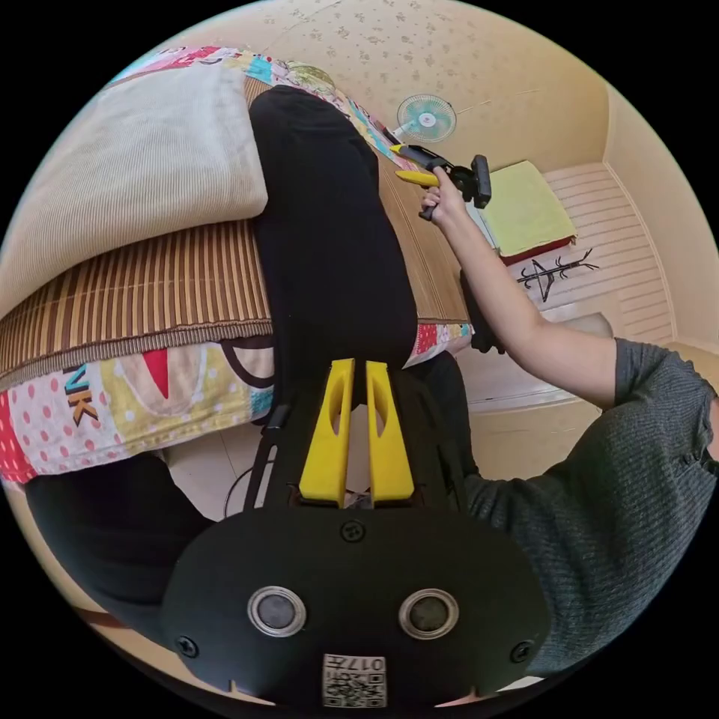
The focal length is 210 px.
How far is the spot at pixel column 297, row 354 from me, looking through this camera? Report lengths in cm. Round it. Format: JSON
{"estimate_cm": 19}

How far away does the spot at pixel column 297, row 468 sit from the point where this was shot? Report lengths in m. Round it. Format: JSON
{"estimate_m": 0.07}

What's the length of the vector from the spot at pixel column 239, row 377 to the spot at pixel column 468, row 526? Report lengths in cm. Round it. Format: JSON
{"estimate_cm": 18}

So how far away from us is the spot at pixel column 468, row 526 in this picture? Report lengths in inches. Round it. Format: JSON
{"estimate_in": 2}

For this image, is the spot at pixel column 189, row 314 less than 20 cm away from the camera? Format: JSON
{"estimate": true}

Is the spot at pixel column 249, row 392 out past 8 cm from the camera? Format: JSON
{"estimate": true}

